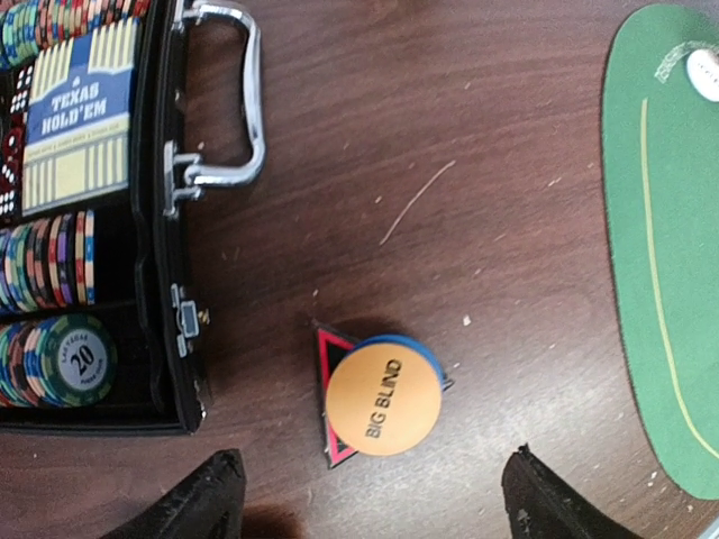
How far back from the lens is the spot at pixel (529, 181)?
Looks like 182 mm.
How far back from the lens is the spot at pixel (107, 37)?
Looks like 127 mm.
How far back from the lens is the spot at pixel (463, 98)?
Looks like 179 mm.
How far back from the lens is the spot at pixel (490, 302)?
Looks like 176 mm.
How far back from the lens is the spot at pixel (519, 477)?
Looks like 84 mm.
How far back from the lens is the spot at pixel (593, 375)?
Looks like 183 mm.
